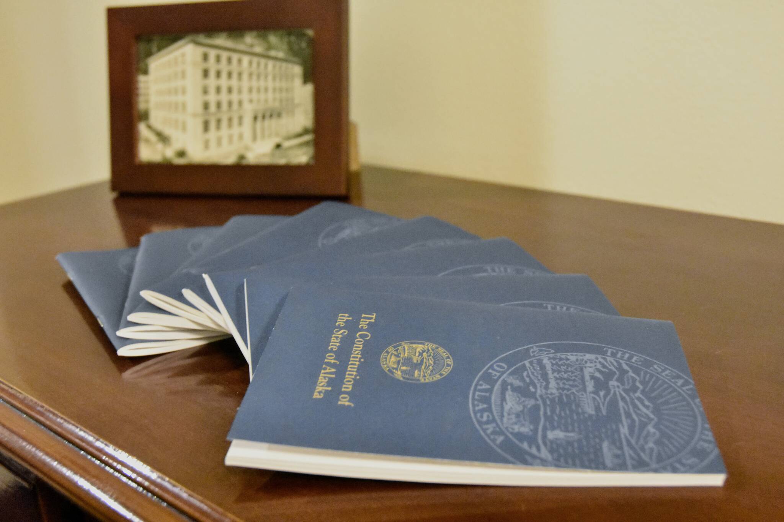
* **nearer to lens (the gold state seal emblem / the black and white photograph located at [226, 98]):** the gold state seal emblem
* **closest to lens, the spot at [304, 404] or the spot at [323, 181]:** the spot at [304, 404]
* **3D distance between the gold state seal emblem located at [416, 361] and the black and white photograph located at [226, 98]:** 0.38 m
* **range to the spot at [577, 363]:** 0.35 m
* **camera depth of the spot at [287, 328]:** 0.37 m
* **Euclidean the spot at [323, 181]–the spot at [577, 363]:** 0.35 m
* **straight-line distance the spot at [304, 404] to the spot at [287, 328]:** 0.05 m
